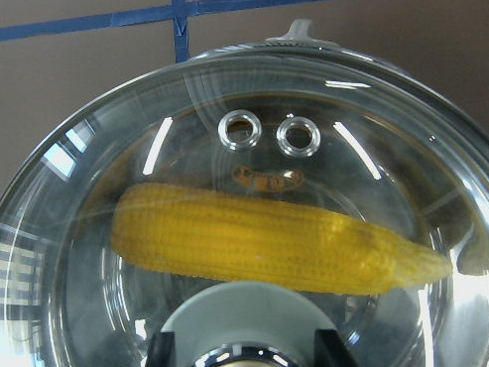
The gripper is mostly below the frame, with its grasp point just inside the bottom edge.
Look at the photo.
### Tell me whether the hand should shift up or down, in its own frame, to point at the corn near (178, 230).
It's up in the gripper's frame.

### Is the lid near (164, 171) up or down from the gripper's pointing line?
Move the gripper up.

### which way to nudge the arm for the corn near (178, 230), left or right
Hmm, left.

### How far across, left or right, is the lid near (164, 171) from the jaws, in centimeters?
Should be 4 cm left.

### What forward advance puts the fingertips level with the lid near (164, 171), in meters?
The lid near (164, 171) is 0.09 m ahead.

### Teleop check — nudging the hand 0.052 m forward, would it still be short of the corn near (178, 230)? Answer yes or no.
Yes

